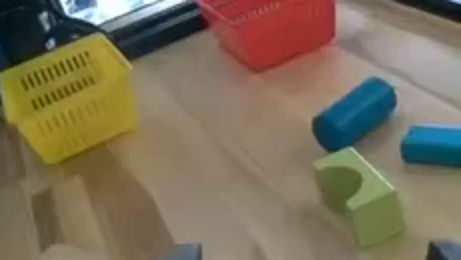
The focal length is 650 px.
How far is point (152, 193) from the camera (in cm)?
49.6
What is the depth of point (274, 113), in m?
0.551
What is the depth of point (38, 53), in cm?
71.5
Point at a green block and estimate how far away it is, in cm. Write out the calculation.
Pixel: (358, 193)
Opposite edges: (329, 156), (392, 236)
Apparent size = sqrt((392 - 329)^2 + (236 - 156)^2) = 102 px
Real size: about 6.4 cm
Distance = focal length * real size / apparent size = 650 * 6.4 / 102 = 40.8 cm
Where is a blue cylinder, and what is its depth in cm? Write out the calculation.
Pixel: (362, 109)
Opposite edges: (320, 140), (392, 86)
Apparent size = sqrt((392 - 320)^2 + (140 - 86)^2) = 90 px
Real size: about 6.8 cm
Distance = focal length * real size / apparent size = 650 * 6.8 / 90 = 49.1 cm
